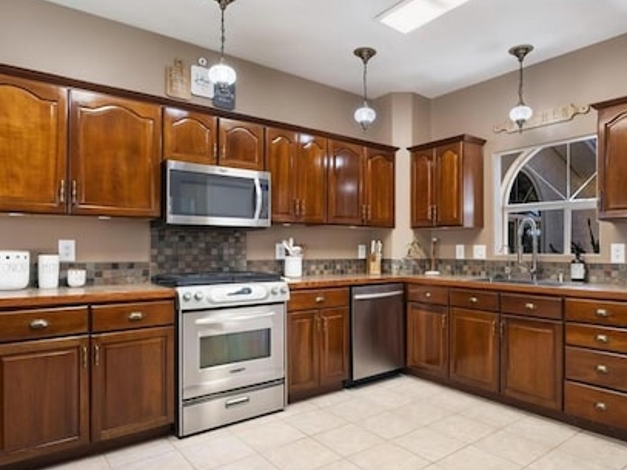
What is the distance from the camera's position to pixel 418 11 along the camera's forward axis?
2942 mm

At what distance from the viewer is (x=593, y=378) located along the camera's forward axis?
2614 millimetres

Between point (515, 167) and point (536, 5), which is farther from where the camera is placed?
point (515, 167)

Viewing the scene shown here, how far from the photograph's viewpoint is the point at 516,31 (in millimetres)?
3167

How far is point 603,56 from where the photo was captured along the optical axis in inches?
128

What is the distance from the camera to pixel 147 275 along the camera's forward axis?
3.30m

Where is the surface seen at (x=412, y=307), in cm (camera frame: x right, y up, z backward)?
(89, -65, -386)

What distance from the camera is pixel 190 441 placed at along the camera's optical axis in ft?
8.83

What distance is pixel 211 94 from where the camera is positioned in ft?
12.0

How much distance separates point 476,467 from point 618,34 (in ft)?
10.4

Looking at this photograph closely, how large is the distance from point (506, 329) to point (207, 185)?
2.36 meters

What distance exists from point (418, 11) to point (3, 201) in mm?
2757

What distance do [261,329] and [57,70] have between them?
7.05 feet

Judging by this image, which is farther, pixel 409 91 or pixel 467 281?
pixel 409 91

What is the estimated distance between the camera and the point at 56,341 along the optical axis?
240 centimetres

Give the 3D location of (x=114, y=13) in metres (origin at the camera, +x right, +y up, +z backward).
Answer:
(-1.33, 1.50, -3.16)

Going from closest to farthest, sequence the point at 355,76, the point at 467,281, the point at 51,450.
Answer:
the point at 51,450 → the point at 467,281 → the point at 355,76

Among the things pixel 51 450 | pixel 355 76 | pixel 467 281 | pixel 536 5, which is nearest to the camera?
pixel 51 450

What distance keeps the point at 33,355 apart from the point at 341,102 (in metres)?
3.34

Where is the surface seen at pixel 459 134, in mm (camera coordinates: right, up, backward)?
(1419, 958, -4191)

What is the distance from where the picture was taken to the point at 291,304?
3.28 m

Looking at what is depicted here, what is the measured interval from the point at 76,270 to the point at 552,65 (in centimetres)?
389

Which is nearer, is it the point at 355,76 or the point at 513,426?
the point at 513,426
